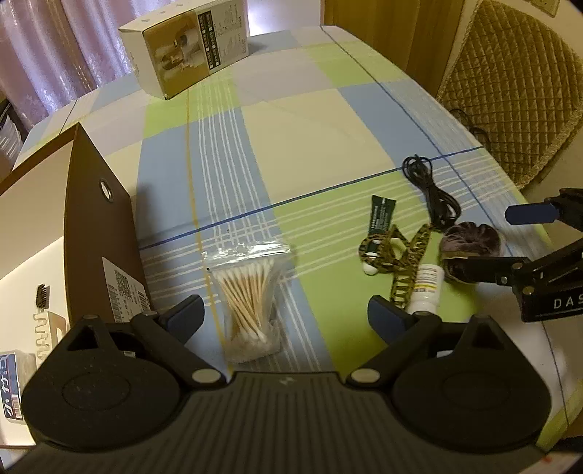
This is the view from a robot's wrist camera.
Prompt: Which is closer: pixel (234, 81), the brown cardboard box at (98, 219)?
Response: brown cardboard box at (98, 219)

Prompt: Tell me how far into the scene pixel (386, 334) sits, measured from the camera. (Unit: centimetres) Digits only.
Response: 11.3

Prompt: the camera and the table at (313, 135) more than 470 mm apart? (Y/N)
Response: N

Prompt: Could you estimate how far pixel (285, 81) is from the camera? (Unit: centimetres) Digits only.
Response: 37.9

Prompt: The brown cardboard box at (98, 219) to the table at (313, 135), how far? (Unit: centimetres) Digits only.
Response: 25.0

